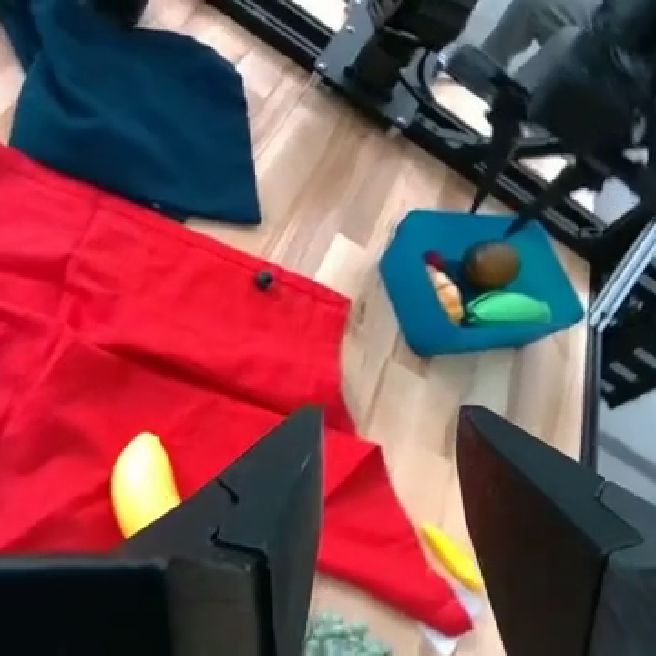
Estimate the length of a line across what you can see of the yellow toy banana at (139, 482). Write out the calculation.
Real size ~ 3.6 cm
Edge pixels: (111, 490), (171, 475)
Size in the image = sqrt((171 - 111)**2 + (490 - 475)**2) = 62 px
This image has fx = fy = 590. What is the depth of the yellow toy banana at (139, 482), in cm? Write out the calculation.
Depth = focal length * real size / size in the image = 590 * 3.6 / 62 = 34.3 cm
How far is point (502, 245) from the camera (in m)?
0.61
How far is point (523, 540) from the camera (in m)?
0.08
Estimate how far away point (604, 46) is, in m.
0.37
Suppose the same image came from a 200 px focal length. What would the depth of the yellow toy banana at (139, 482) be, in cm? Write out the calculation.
Depth = focal length * real size / size in the image = 200 * 3.6 / 62 = 11.6 cm
